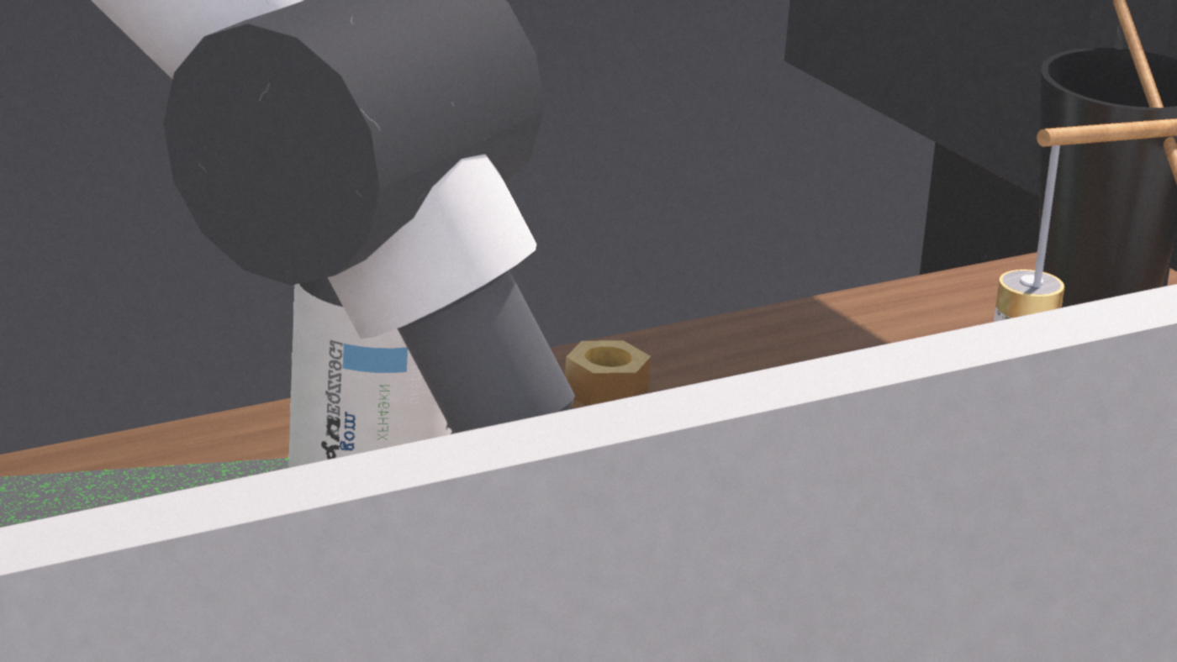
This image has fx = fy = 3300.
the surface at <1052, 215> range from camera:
1.46 meters
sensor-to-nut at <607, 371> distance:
1.69 meters
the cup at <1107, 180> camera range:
1.43 meters
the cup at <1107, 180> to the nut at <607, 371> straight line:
0.35 meters
